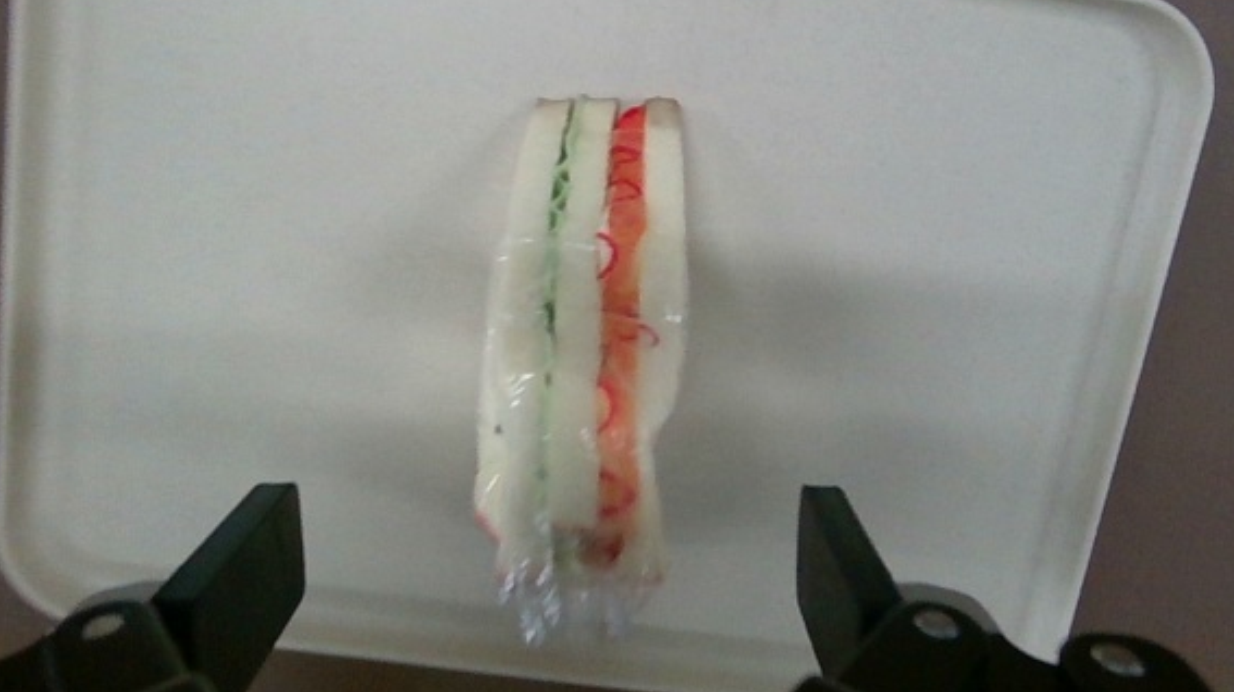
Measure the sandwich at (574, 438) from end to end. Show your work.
Real span ~ 15.6 cm
Endpoints: (556, 630), (608, 99)
Span in pixels = sqrt((608 - 556)**2 + (630 - 99)**2) = 534 px
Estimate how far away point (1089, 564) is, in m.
0.31
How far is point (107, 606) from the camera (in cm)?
10.8
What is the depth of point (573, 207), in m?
0.23
